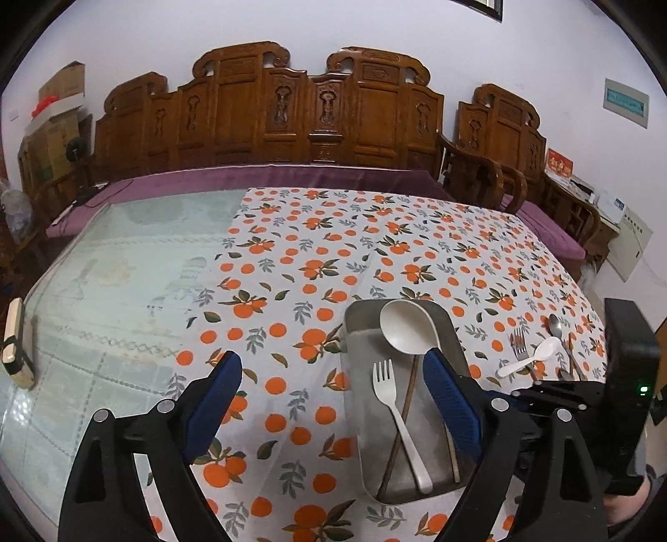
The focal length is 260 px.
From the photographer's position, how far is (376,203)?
59.6 cm

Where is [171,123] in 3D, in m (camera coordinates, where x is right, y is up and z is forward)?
(-0.869, 0.865, 0.978)

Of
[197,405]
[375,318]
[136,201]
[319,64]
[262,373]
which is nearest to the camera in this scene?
[197,405]

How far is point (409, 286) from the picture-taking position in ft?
1.26

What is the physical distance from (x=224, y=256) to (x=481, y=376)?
0.43m

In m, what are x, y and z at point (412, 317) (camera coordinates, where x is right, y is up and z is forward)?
(0.082, -0.034, 0.254)

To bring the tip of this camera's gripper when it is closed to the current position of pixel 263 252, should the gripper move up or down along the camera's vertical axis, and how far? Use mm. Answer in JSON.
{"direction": "up", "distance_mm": 87}

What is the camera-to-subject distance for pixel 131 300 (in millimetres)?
319

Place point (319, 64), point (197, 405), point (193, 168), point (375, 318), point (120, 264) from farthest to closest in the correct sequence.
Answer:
point (193, 168) > point (319, 64) > point (120, 264) > point (375, 318) > point (197, 405)

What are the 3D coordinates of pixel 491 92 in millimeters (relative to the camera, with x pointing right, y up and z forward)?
(890, 1071, 923)

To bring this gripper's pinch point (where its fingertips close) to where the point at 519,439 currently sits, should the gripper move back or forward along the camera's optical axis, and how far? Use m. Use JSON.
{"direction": "back", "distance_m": 0.080}

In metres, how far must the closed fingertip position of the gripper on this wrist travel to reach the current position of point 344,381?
0.15

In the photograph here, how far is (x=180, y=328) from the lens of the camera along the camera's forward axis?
0.30 metres

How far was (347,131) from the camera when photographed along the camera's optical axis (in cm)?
108.7

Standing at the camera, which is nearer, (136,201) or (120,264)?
(120,264)

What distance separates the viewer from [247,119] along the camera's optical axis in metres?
1.03

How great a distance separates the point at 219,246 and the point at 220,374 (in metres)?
0.38

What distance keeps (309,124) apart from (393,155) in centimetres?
44.3

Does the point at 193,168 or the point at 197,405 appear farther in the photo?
the point at 193,168

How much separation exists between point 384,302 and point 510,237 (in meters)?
0.52

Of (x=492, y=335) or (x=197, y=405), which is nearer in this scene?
(x=197, y=405)

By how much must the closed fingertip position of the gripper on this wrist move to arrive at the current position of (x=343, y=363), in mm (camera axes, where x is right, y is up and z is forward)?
(12, -55, 149)

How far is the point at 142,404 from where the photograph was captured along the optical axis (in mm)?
211

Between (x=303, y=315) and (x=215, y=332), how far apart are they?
0.378 ft

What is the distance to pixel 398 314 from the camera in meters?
0.26

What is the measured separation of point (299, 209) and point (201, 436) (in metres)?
0.52

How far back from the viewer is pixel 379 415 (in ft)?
0.77
